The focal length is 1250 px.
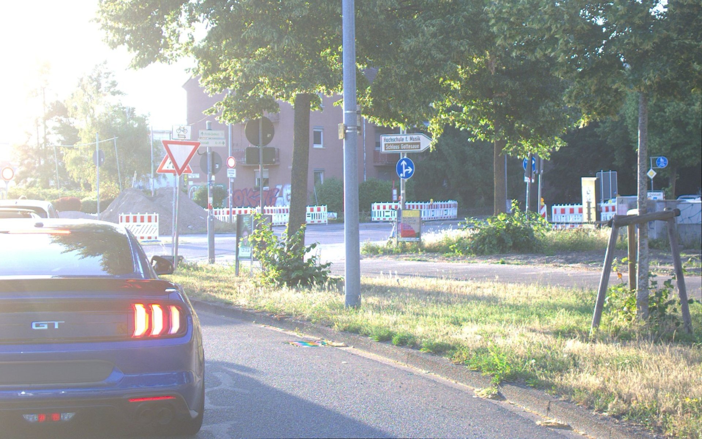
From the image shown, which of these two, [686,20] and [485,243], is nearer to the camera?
[686,20]

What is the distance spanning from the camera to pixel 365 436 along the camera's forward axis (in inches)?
313

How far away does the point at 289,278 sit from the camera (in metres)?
20.7

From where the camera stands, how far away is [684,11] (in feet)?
36.5

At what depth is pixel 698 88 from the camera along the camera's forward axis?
11.8m

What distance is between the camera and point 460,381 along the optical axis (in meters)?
10.5

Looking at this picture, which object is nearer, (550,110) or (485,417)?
(485,417)

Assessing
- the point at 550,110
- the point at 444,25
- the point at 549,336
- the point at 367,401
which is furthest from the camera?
the point at 550,110

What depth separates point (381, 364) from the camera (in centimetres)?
1152

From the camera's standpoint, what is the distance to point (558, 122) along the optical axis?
31634 mm

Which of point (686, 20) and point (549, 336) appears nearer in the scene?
point (686, 20)

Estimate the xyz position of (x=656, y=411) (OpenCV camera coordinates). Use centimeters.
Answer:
(201, 127, 819)

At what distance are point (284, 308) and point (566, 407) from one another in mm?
7416

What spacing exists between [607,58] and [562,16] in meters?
0.59

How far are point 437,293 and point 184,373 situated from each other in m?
11.9

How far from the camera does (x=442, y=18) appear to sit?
18.8 metres

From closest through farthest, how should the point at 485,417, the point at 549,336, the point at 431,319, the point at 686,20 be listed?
1. the point at 485,417
2. the point at 686,20
3. the point at 549,336
4. the point at 431,319

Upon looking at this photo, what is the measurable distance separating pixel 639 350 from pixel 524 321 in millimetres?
2844

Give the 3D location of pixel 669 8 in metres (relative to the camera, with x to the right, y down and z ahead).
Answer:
(2.95, -1.88, 11.52)

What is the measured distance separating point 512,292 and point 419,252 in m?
15.0

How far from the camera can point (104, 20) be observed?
21.4 meters

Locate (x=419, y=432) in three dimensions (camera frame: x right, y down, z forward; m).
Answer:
(0.45, 1.39, 8.07)

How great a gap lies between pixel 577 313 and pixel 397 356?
123 inches
